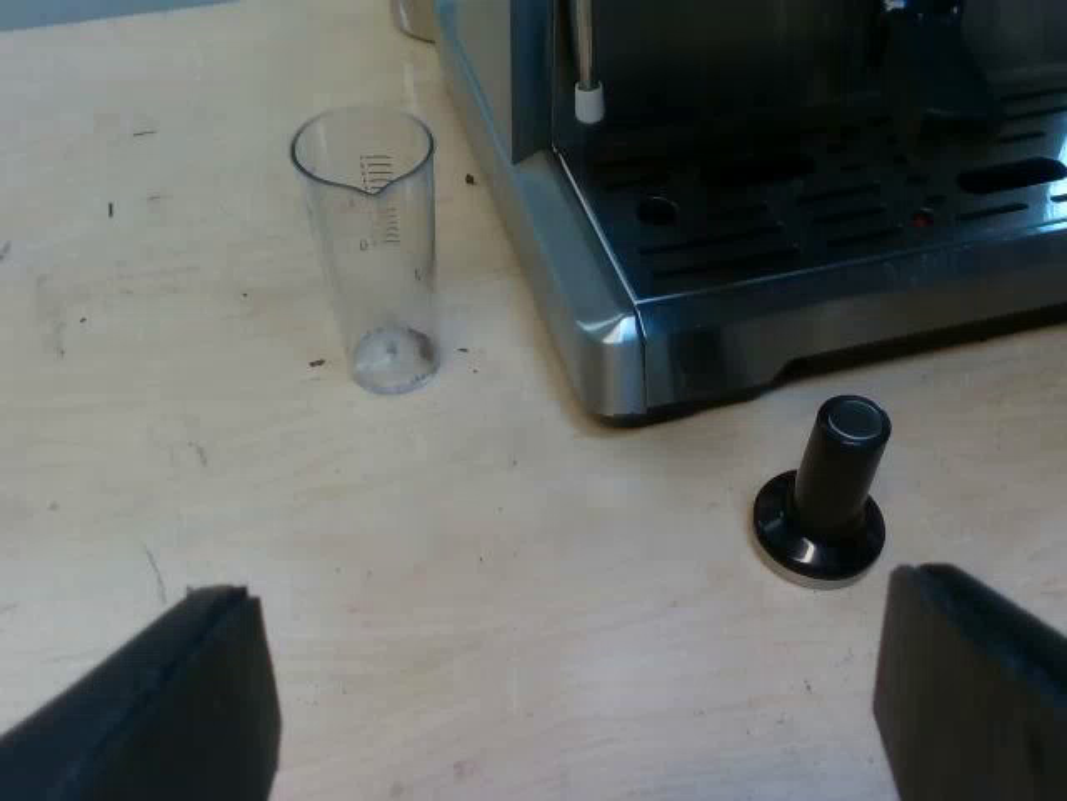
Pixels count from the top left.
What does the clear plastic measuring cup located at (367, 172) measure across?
4.3cm
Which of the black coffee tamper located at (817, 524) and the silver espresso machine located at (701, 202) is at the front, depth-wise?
the black coffee tamper
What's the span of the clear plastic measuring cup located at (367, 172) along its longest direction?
11.9cm
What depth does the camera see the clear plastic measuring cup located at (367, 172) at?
39.8cm
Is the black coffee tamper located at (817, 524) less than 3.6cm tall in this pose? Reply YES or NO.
NO
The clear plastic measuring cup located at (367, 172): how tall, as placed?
11.5cm
